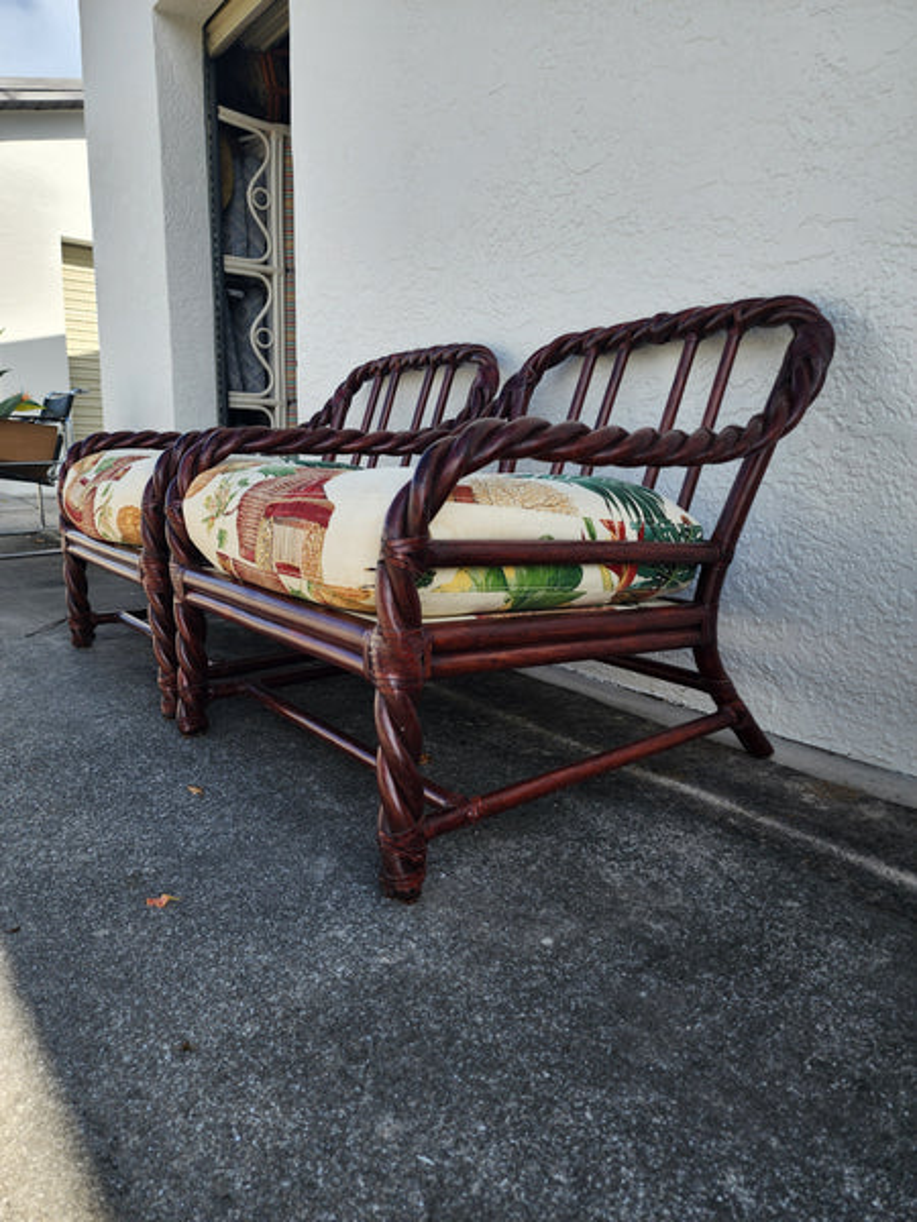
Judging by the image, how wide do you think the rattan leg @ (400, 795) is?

0.06 metres

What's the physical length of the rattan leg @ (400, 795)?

0.28 metres

